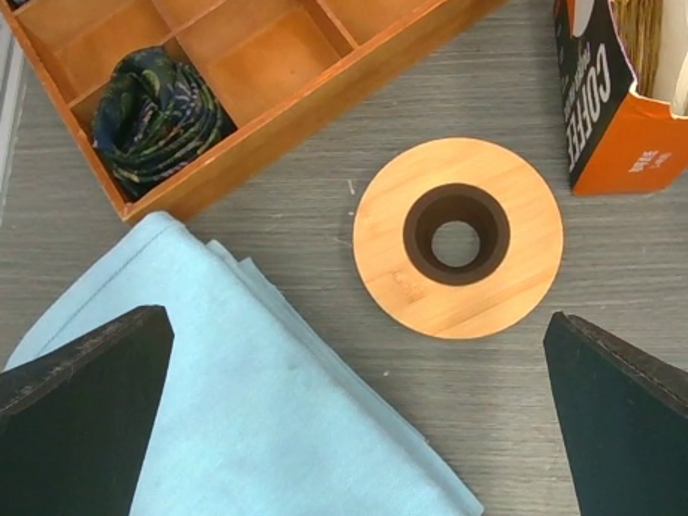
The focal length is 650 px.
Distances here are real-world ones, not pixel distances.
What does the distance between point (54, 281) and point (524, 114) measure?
326 mm

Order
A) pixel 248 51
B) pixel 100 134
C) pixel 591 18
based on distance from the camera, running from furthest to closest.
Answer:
pixel 248 51 → pixel 100 134 → pixel 591 18

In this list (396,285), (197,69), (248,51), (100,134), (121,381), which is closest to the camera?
(121,381)

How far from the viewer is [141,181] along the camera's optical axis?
0.39 m

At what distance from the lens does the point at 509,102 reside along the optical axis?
16.10 inches

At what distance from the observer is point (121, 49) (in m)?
0.46

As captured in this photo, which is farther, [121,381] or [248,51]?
[248,51]

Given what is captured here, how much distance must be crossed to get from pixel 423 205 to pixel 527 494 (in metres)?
0.17

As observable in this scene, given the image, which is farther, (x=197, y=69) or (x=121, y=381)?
(x=197, y=69)

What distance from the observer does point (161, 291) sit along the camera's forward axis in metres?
0.35

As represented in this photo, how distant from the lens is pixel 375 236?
0.38 meters

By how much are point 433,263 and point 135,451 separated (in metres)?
0.26

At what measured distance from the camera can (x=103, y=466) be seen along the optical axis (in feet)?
0.38

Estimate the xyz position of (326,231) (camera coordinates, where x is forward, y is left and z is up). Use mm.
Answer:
(409, 11, 17)

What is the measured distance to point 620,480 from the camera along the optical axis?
0.11 m

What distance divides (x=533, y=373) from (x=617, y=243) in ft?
0.30

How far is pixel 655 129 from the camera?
0.28 metres

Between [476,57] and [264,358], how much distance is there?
9.41 inches

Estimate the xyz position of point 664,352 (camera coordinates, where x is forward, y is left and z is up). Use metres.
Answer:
(0.360, -0.183, -0.054)

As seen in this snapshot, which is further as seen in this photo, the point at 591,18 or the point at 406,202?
the point at 406,202

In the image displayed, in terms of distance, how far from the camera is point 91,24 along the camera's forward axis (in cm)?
46.1

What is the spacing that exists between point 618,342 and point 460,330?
23.8 centimetres

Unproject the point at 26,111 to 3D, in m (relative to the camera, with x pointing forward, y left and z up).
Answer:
(0.466, 0.227, 0.105)
